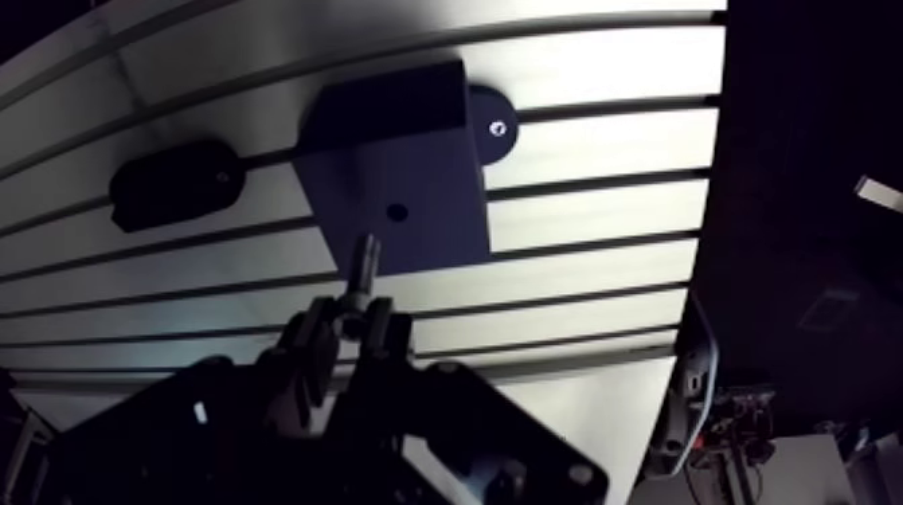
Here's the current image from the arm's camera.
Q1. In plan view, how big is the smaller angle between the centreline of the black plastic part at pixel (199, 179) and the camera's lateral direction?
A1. 9 deg.

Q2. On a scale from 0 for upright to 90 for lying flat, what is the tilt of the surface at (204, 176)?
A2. 71 deg.

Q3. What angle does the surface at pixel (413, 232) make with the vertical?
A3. 89 deg.

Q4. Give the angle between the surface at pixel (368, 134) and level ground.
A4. 87 deg.

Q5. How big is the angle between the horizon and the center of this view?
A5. 47 deg.

